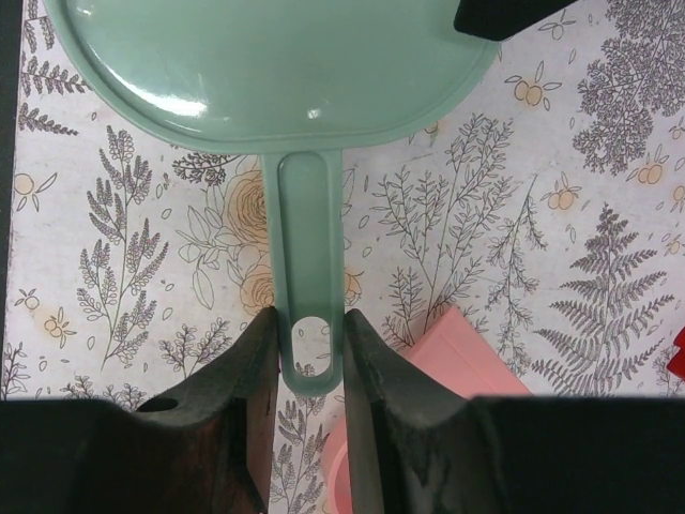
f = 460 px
(1) How much distance separates the camera from point (47, 47) in mm? Tell me briefly.
Solution: Maybe 174 millimeters.
(2) Do you think point (282, 255) or point (365, 387) is closer to the camera? Answer in a sentence.
Solution: I'd say point (365, 387).
(3) how far away is point (505, 352) from the camera in this shot
Give it in mm. Tell me briefly.
Solution: Maybe 278 millimeters.
(4) Taking point (277, 57) as the closer one, how much farther is point (605, 157) in mm? Tell me briefly.
Solution: About 153 millimeters.
(5) Estimate the camera's range to point (248, 92). Give it in mm. Tell me briefly.
Solution: 114 millimeters from the camera.
(6) Tell me how far it is between point (47, 47) and point (605, 157). Give it in mm. Tell me briefly.
Solution: Straight line: 277 millimeters.
